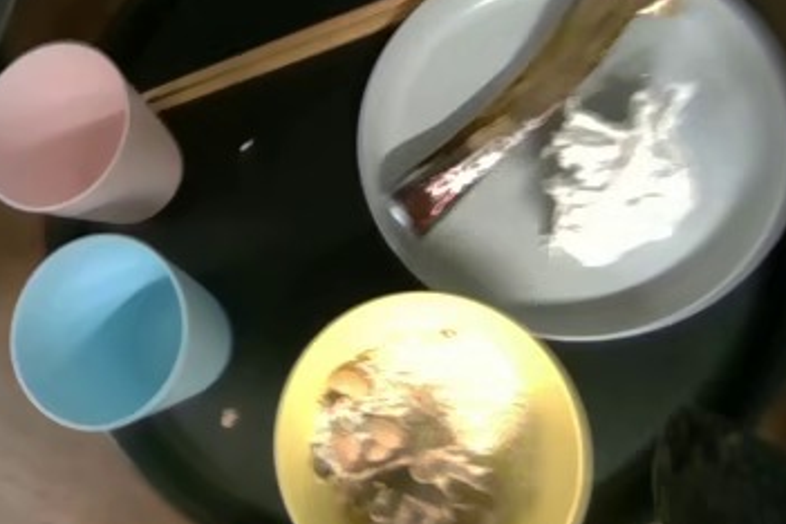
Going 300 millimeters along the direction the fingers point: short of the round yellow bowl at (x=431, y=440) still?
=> No
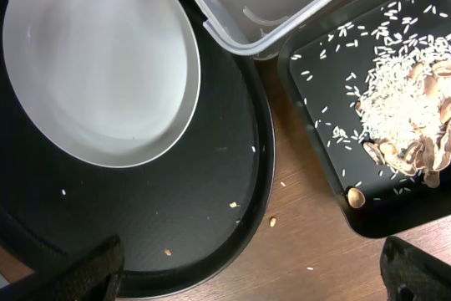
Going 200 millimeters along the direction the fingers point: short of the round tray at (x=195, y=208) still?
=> No
